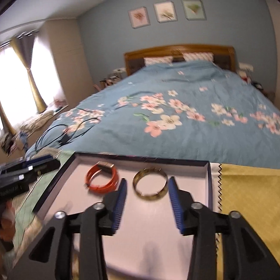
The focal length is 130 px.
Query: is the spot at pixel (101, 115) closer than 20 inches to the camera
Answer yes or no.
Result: No.
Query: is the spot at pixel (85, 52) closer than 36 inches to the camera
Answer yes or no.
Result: No.
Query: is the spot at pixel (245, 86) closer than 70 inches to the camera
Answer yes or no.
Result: Yes.
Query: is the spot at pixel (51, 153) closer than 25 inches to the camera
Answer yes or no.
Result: Yes.
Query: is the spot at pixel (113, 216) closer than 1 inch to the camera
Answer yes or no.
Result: No.
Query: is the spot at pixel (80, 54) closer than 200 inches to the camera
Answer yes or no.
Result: Yes.
